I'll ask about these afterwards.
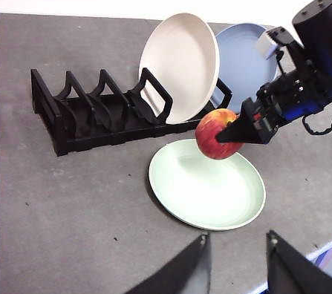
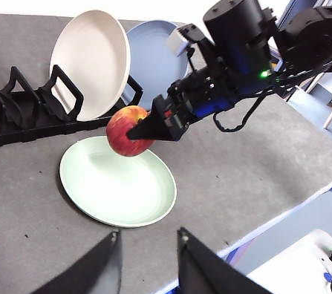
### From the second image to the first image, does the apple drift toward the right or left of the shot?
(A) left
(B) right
(B)

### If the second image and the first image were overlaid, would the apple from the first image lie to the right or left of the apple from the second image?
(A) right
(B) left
(A)

